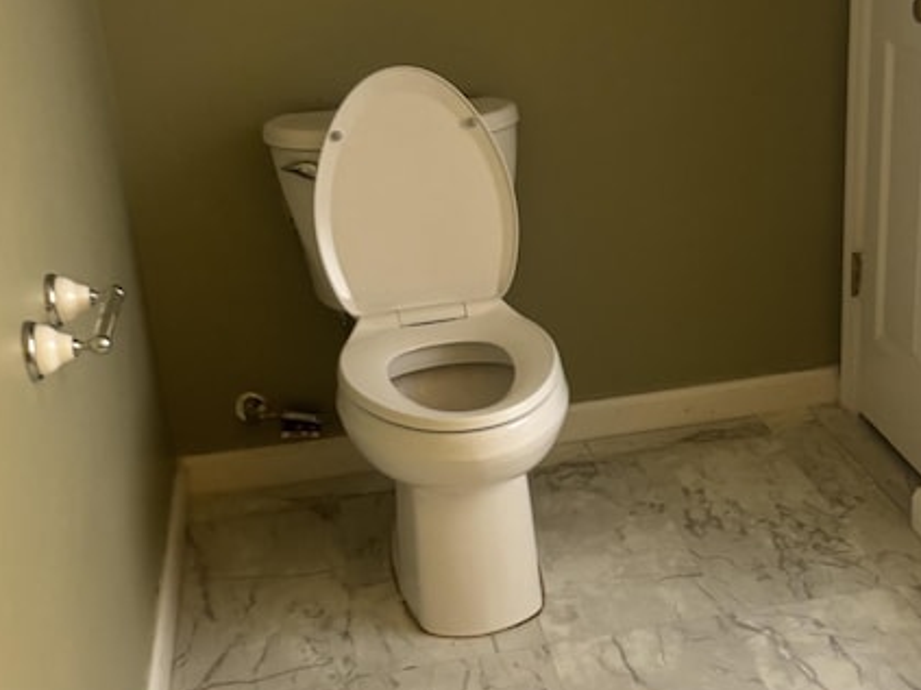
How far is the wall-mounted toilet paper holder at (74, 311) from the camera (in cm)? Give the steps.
Endpoints: (50, 274), (50, 378)
Physical size: about 12.4 cm
Apparent size = 378 - 274 = 104 px
Focal length: about 1420 px
Depth = focal length * physical size / apparent size = 1420 * 12.4 / 104 = 169.3 cm
